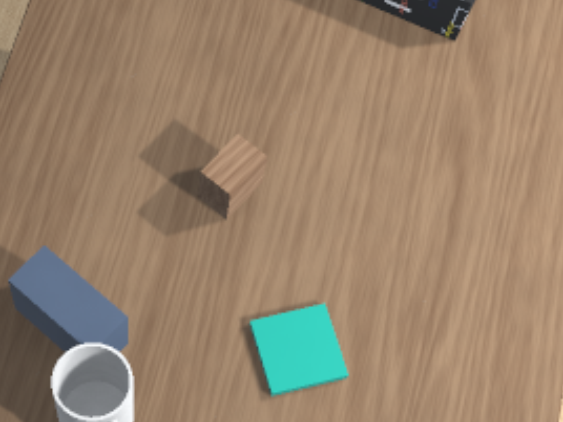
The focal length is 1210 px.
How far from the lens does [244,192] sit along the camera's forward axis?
117.0 centimetres

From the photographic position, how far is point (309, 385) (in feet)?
3.639

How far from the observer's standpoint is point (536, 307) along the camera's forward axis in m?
1.176

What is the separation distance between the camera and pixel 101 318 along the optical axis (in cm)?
104.8

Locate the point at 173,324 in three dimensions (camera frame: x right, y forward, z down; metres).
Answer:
(-0.101, 1.128, 0.106)

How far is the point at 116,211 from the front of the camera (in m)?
1.173

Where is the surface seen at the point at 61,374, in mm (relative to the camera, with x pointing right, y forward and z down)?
(-188, 1019, 140)

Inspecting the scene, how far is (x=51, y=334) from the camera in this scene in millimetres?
1090

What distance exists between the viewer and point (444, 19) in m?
1.276

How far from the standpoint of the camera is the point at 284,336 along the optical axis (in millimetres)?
1124

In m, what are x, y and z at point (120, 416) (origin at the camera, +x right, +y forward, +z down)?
(-0.134, 1.001, 0.173)

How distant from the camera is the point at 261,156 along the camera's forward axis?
1154 millimetres
